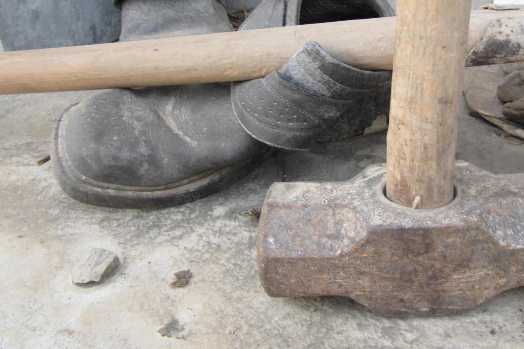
Question: Depth check: is the boot sole @ 144,195 in front of the sledgehammer head @ 423,241 from the camera's point of view? Yes or no?
Answer: no

Question: I want to know how far the small stone @ 95,267 is from the camera.
Answer: 453 millimetres

Question: Which object, the surface at 423,114 or the work boot @ 175,116, has more distance to the camera?
Answer: the work boot @ 175,116

